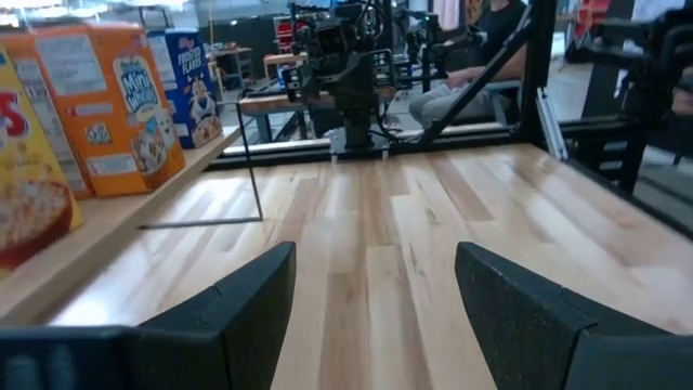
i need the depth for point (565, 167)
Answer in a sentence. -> Point (565, 167) appears at a camera distance of 607 mm.
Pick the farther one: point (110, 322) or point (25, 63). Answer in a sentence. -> From the camera's viewpoint, the farther of point (110, 322) and point (25, 63) is point (110, 322).
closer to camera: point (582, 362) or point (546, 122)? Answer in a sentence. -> In the depth comparison of point (582, 362) and point (546, 122), the closer one is point (582, 362).
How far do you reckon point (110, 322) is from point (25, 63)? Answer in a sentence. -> The straight-line distance between point (110, 322) and point (25, 63) is 259 mm.
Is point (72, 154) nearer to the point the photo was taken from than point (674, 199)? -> yes
